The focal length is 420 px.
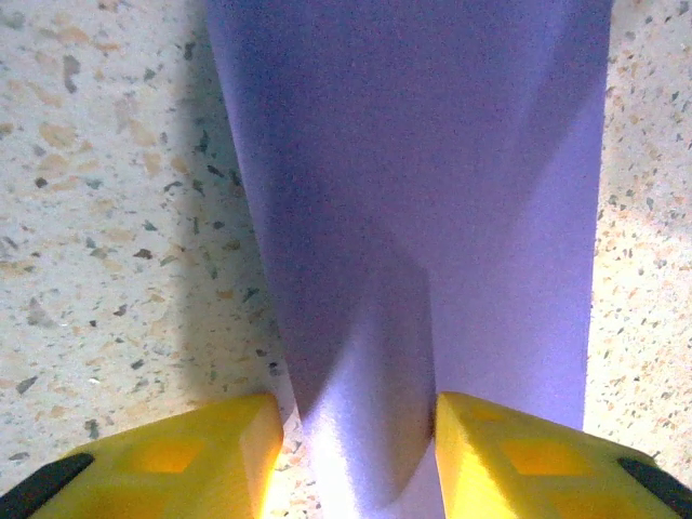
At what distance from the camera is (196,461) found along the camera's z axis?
0.206 ft

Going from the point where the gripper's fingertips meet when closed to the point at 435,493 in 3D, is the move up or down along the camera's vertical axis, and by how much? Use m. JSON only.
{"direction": "down", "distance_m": 0.026}

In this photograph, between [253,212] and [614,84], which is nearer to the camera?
[253,212]

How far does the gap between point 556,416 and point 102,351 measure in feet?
0.402

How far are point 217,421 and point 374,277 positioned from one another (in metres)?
0.039

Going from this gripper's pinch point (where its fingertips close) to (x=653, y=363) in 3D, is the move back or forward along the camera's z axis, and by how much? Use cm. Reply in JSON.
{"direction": "forward", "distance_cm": 4.8}

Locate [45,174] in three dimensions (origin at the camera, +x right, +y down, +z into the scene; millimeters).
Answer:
(-46, -13, 64)

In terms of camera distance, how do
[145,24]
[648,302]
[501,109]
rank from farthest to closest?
[648,302], [501,109], [145,24]

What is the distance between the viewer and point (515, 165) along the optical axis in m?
0.092

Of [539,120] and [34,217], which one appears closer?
[34,217]

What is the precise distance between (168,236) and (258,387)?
0.122 feet

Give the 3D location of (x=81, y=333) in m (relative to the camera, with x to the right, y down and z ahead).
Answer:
(-0.046, 0.013, 0.073)

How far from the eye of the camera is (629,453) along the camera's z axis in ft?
0.210

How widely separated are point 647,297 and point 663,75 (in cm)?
6.4

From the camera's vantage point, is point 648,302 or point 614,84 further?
point 648,302

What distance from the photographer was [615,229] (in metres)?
0.114

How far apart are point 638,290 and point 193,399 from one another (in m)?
0.127

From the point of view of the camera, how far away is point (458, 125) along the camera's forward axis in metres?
0.084

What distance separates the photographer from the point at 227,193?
0.075 m

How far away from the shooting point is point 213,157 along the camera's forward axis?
0.072 m

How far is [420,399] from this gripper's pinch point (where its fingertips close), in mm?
16

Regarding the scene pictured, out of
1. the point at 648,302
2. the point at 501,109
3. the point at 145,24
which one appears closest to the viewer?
the point at 145,24

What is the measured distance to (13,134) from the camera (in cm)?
6.1

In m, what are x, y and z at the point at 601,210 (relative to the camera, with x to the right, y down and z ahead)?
(0.067, -0.013, 0.110)

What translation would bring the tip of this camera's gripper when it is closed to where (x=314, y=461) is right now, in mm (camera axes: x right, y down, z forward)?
(-9, 13, 6)

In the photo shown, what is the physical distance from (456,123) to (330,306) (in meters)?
0.044

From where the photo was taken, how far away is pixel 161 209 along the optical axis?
7.2 cm
